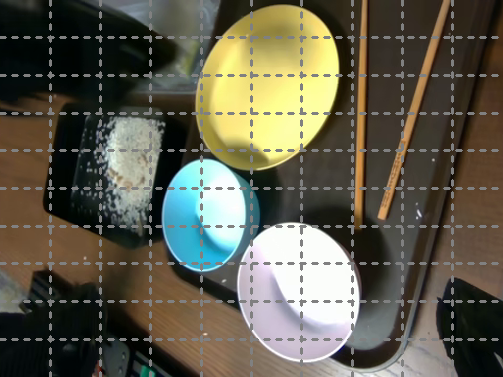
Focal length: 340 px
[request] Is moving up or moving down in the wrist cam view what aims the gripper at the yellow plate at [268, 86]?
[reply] up
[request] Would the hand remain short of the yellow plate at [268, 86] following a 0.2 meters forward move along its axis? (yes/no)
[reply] yes
